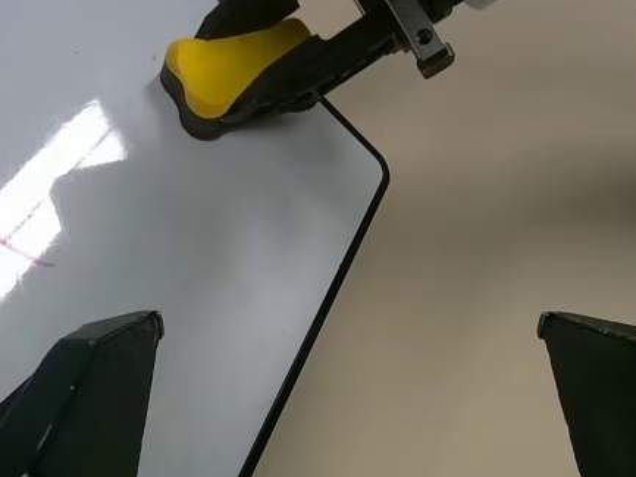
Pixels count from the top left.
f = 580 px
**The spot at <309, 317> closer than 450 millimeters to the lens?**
yes

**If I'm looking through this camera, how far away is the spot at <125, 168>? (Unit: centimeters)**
20.9 centimeters

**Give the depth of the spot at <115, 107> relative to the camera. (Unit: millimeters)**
217 millimeters

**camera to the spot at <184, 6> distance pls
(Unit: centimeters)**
25.8 centimeters

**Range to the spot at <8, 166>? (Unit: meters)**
0.183 meters

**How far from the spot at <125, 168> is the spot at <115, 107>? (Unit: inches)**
1.0 inches

